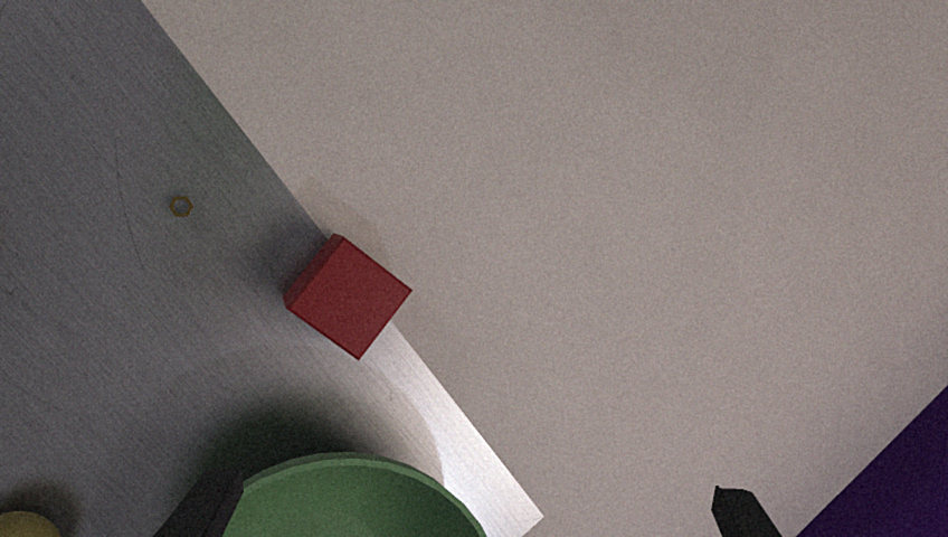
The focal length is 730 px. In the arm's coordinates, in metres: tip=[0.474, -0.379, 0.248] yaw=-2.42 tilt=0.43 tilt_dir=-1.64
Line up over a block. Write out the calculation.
Block: at (345, 295)
Going straight down, the gripper lands at: (333, 310)
Gap right in the image ≈ 0.006 m
Gap up in the image ≈ 0.007 m
Image right, in the arm's axes = (cos(yaw), sin(yaw)) = (cos(-2.42), sin(-2.42)) = (-0.751, -0.661)
Image up, in the arm's axes = (-sin(yaw), cos(yaw)) = (0.661, -0.751)
Move = gap right * image right + gap up * image up = 0.006 * (-0.751, -0.661) + 0.007 * (0.661, -0.751) = (0.000, -0.009) m
New position = tip + move = (0.474, -0.379) + (0.000, -0.009) = (0.474, -0.388) m
Length of the move = sqrt(0.000^2 + (-0.009)^2) = 0.009 m
Lined up before moving (within 0.02 m)? 0.009 < 0.02, so yes
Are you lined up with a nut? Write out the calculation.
Nut: at (173, 209)
Going straight down, the gripper lands at: (333, 310)
Gap right in the image ≈ -0.071 m
Gap up in the image ≈ 0.044 m
Image right, in the arm's axes = (cos(yaw), sin(yaw)) = (cos(-2.42), sin(-2.42)) = (-0.751, -0.661)
Image up, in the arm's axes = (-sin(yaw), cos(yaw)) = (0.661, -0.751)
Move = gap right * image right + gap up * image up = -0.071 * (-0.751, -0.661) + 0.044 * (0.661, -0.751) = (0.082, 0.014) m
New position = tip + move = (0.474, -0.379) + (0.082, 0.014) = (0.556, -0.365) m
Length of the move = sqrt(0.082^2 + 0.014^2) = 0.083 m
Lined up (within 0.02 m)? 0.083 >= 0.02, so no
